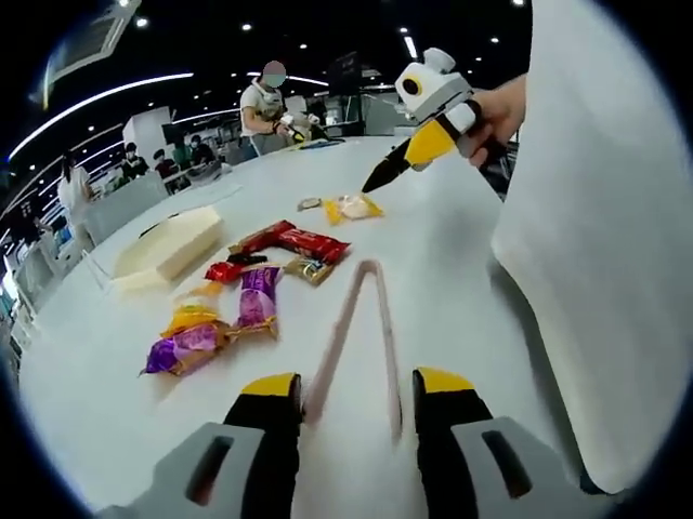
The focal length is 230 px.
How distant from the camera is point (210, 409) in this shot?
0.335ft

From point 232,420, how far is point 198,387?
0.276 feet

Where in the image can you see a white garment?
(596,238)

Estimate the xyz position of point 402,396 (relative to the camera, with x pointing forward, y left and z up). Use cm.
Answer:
(11.1, -2.9, -7.2)

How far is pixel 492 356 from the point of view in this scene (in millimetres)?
121

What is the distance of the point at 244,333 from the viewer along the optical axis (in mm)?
153

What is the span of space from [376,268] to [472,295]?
0.09 meters

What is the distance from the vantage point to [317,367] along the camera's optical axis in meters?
0.13

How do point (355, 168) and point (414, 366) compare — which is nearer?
point (414, 366)

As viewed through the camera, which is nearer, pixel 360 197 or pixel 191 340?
pixel 191 340

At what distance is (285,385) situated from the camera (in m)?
0.09

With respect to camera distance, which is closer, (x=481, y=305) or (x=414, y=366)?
(x=414, y=366)

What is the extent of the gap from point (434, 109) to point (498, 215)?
18.6 cm

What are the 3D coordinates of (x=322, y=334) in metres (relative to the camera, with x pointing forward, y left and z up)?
(0.152, 0.020, -0.047)

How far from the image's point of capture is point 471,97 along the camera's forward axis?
0.17 metres

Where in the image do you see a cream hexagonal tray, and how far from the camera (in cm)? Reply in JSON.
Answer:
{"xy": [173, 243], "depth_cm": 29.7}

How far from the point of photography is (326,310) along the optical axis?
0.560 ft

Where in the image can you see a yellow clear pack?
[352,208]

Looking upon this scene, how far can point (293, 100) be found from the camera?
4.34 m

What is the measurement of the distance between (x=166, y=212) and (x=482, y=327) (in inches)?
31.59
